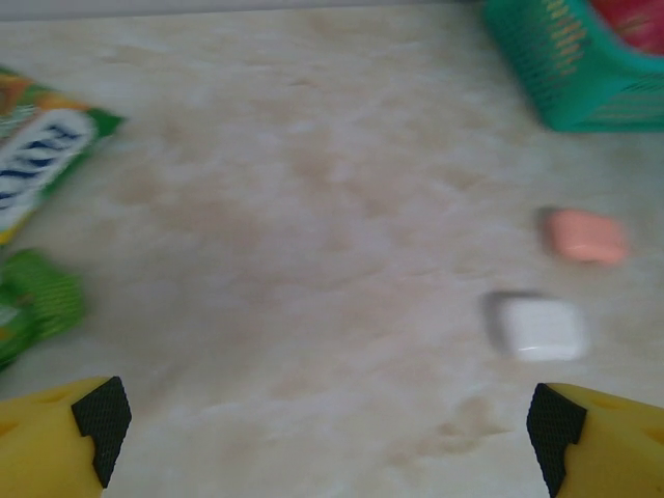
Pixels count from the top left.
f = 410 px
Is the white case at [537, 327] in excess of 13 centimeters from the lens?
yes
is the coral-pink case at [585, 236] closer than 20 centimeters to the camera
no
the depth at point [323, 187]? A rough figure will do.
The depth is 32 centimeters.
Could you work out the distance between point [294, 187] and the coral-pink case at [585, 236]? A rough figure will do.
About 23 centimeters, straight-line.
